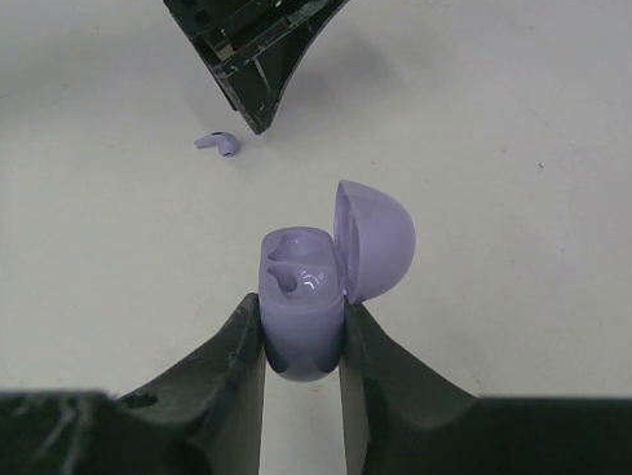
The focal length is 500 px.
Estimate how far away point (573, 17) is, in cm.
46.9
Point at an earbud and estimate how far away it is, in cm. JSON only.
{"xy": [220, 144], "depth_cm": 37.6}
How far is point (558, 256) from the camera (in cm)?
31.8
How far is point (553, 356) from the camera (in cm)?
28.1
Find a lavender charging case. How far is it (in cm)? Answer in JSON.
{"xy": [305, 302], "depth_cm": 11.7}
